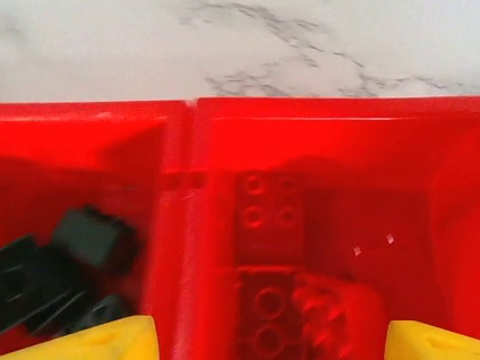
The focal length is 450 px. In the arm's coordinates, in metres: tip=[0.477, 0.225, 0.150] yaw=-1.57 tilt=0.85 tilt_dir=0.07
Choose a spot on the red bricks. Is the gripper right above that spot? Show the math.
Red bricks: at (286, 335)
Where the gripper would land: (292, 354)
Offset right in the picture ~ -0.003 m
Offset up in the picture ~ 0.008 m
Picture right, in the arm's axes = (cos(yaw), sin(yaw)) = (cos(-1.57), sin(-1.57)) = (0.001, -1.000)
Picture up, in the arm's axes = (-sin(yaw), cos(yaw)) = (1.000, 0.001)
Move = offset right * picture right + offset up * picture up = -0.003 * (0.001, -1.000) + 0.008 * (1.000, 0.001) = (0.008, 0.003) m
New position = tip + move = (0.477, 0.225) + (0.008, 0.003) = (0.485, 0.228) m
Distance to move = sqrt(0.008**2 + 0.003**2) = 0.009 m
Lined up (within 0.02 m)? 0.009 < 0.02, so yes
